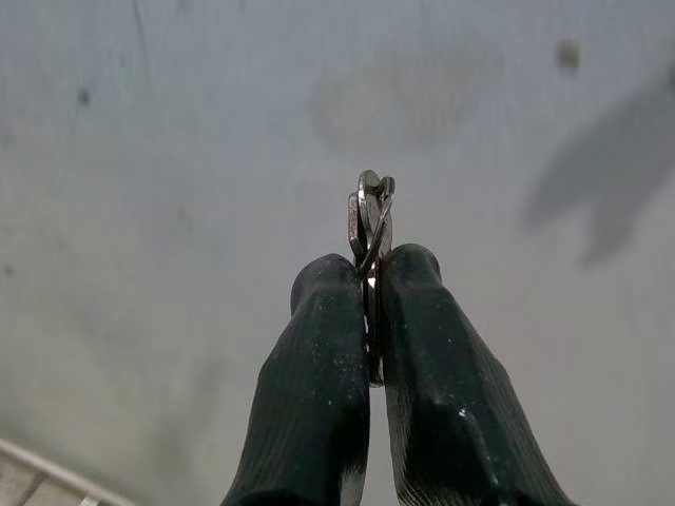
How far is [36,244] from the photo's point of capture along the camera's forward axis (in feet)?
1.179

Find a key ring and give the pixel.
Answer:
(369, 216)

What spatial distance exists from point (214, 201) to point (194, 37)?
86 millimetres

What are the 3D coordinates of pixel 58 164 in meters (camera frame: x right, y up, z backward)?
(-0.183, 0.054, -0.281)

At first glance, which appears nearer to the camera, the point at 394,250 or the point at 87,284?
the point at 394,250

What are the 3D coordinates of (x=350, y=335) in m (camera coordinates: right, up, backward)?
(0.002, -0.014, -0.068)

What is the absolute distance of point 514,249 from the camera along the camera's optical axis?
0.186 meters

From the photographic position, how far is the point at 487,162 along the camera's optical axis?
0.170 m

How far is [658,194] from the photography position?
151 mm

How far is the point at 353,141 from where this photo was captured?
187 mm

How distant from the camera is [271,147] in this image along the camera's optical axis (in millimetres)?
204

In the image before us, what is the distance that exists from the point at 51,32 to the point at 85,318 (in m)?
0.275

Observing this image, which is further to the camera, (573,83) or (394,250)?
(573,83)

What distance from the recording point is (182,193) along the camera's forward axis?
0.248 metres

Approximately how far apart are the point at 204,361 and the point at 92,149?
0.187m

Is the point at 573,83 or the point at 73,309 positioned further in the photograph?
the point at 73,309

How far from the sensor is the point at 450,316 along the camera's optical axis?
7.0 centimetres

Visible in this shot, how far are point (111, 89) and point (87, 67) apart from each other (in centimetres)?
1.6
